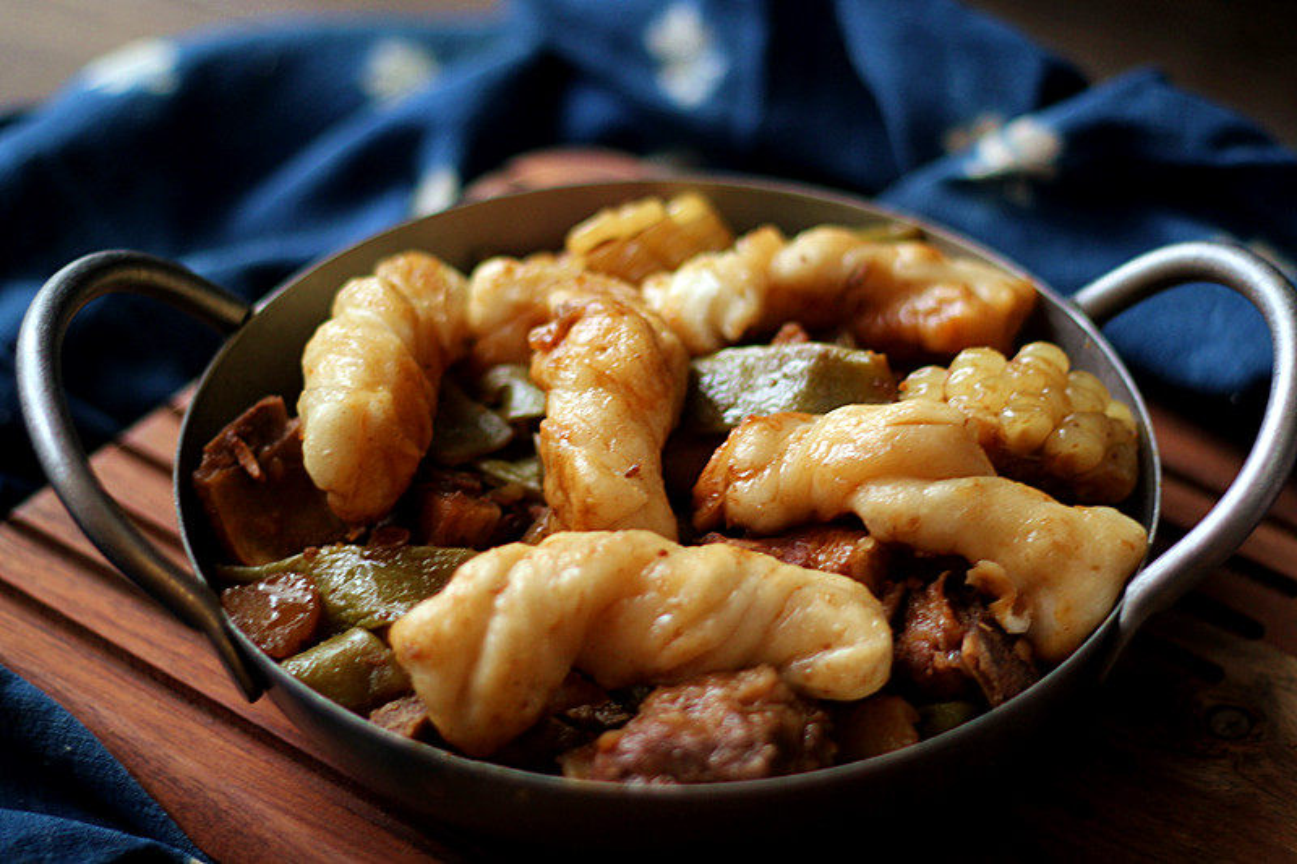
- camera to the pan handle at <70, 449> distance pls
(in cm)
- 35.8 cm
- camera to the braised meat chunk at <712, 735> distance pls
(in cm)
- 34.5 cm
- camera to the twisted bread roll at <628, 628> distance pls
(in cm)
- 35.3 cm
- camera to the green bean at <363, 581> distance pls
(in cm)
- 38.8 cm
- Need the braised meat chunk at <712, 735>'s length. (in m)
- 0.051 m
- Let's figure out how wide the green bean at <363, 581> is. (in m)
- 0.017 m
